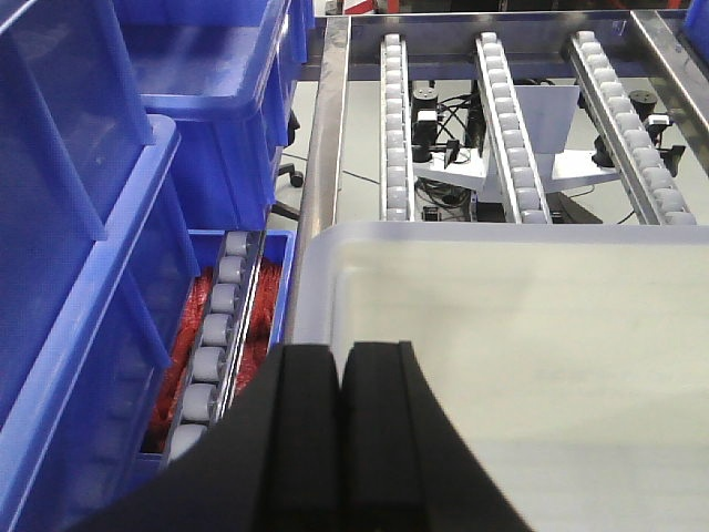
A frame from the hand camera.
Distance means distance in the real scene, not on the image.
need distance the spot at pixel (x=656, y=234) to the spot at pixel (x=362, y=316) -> About 14.9 cm
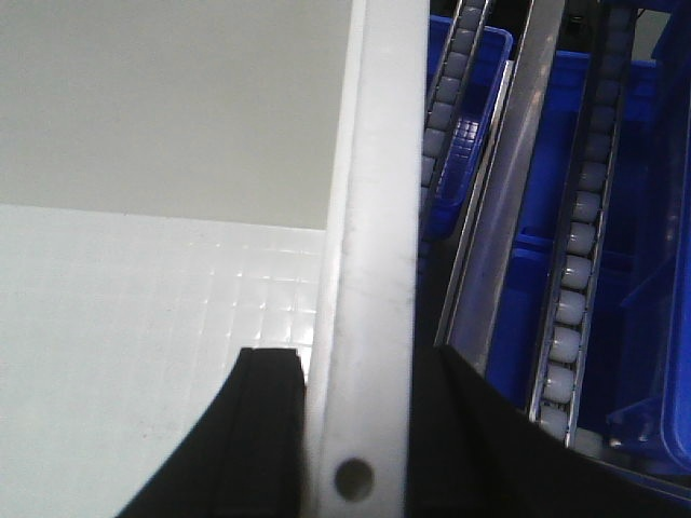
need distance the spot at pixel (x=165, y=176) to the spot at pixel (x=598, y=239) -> About 39.5 cm
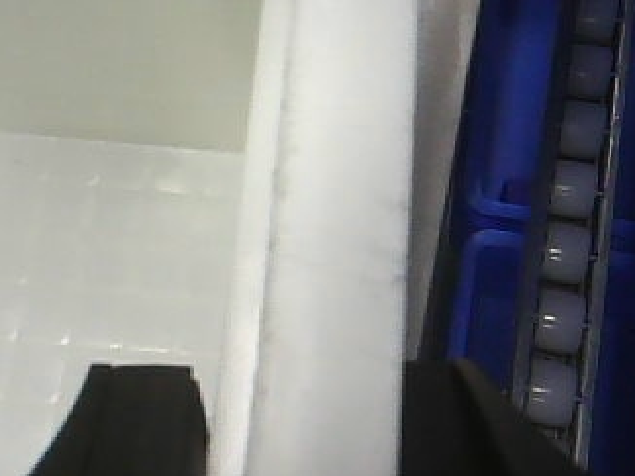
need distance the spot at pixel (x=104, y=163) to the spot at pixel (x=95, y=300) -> About 4.8 cm
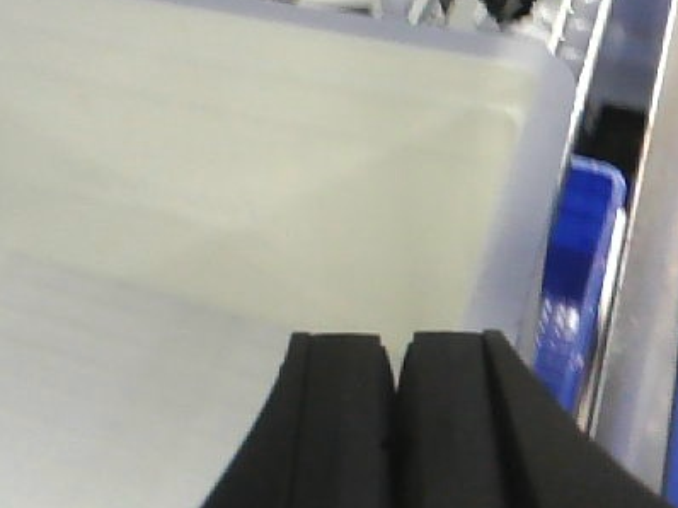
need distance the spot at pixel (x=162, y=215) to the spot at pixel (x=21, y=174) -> About 8.4 cm
